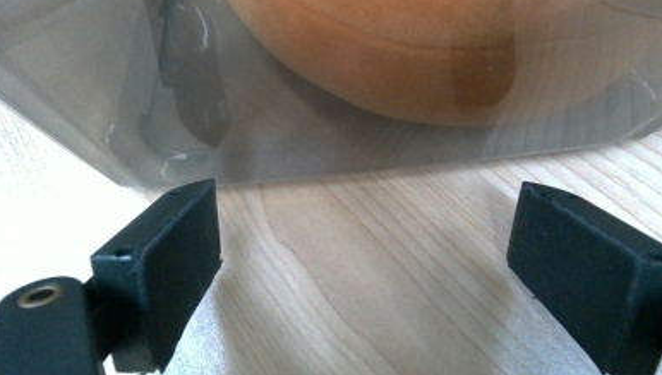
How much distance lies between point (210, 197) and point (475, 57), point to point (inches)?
2.5
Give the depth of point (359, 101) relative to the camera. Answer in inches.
3.2
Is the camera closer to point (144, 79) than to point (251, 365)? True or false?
True
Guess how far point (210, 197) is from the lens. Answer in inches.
3.3
